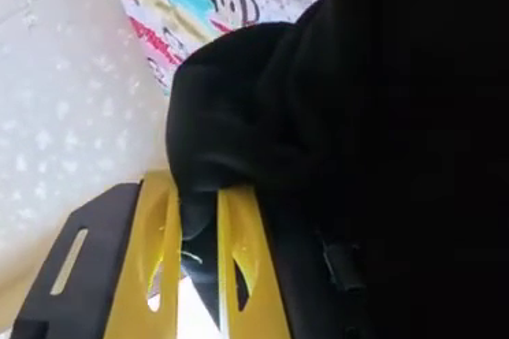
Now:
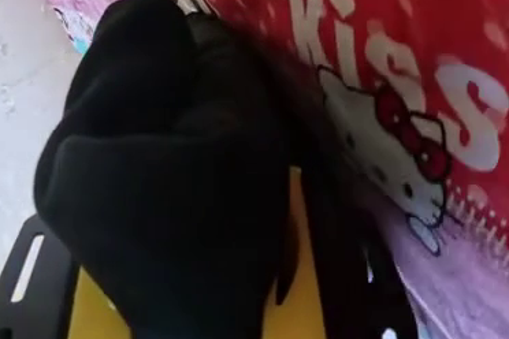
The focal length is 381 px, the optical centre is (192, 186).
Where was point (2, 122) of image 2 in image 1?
[22, 37]
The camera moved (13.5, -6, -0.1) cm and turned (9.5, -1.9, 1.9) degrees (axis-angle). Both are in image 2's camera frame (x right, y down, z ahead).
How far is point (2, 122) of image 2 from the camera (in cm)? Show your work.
In image 1: (22, 37)
Lens distortion: too large to triangulate
Depth by eye ≈ 129.6 cm
